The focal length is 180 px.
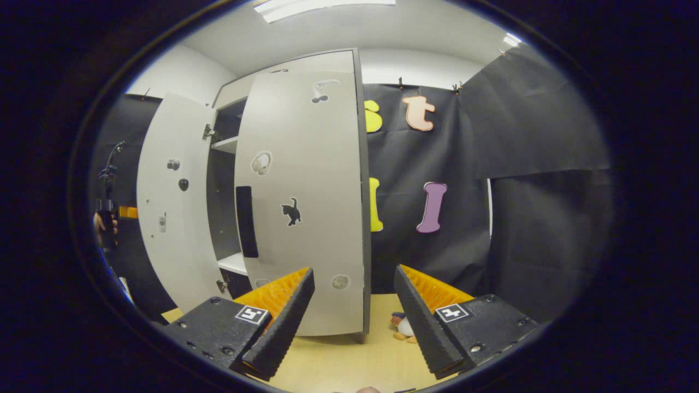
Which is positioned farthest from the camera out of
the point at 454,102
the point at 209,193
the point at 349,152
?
the point at 454,102

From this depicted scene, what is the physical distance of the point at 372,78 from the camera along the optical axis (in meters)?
0.817

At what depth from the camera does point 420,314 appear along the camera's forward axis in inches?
2.91

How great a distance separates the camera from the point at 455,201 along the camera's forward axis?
2.475ft

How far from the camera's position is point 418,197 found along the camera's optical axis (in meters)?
0.781

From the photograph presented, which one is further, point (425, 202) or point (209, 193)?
point (425, 202)

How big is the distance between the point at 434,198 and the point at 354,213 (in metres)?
0.593

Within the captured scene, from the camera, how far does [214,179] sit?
43.8cm

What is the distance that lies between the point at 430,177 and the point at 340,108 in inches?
23.83

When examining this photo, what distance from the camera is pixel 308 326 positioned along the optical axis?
0.351 meters

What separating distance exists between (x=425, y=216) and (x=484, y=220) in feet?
1.156

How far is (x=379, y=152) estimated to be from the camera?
0.794 meters

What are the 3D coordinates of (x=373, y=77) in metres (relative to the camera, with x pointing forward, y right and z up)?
(0.817, 0.142, 0.865)

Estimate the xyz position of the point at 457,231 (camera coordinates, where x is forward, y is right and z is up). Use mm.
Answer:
(760, 554, -184)

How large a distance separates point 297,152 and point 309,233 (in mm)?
190

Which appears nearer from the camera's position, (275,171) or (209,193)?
(275,171)

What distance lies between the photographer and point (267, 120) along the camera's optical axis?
0.334m

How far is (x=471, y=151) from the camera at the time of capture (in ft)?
2.340

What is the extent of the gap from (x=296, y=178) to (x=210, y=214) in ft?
1.172

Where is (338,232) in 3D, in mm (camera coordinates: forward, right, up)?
(338, -24, -73)

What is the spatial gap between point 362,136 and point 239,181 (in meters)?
0.292

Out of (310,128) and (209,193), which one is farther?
(209,193)

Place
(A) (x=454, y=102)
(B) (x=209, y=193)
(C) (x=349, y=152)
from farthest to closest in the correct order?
(A) (x=454, y=102) → (B) (x=209, y=193) → (C) (x=349, y=152)
